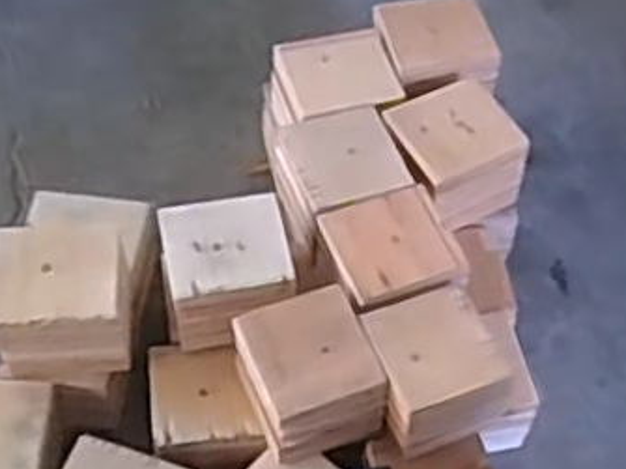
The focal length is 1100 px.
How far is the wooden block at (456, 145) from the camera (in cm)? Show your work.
Endpoints: (429, 91), (501, 211)
Real size ≈ 11.6 cm
Size in the image = √((501 - 429)² + (211 - 91)²) = 140 px
Distance = focal length × real size / size in the image = 1100 × 11.6 / 140 = 91.1 cm
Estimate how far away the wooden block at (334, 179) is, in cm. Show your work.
Endpoints: (278, 198), (390, 136)
Real size ≈ 10.5 cm
Size in the image = √((390 - 278)² + (198 - 136)²) = 128 px
Distance = focal length × real size / size in the image = 1100 × 10.5 / 128 = 90.2 cm
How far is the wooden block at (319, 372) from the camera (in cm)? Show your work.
Endpoints: (288, 298), (337, 447)
Real size ≈ 11.5 cm
Size in the image = √((337 - 288)² + (447 - 298)²) = 157 px
Distance = focal length × real size / size in the image = 1100 × 11.5 / 157 = 80.6 cm
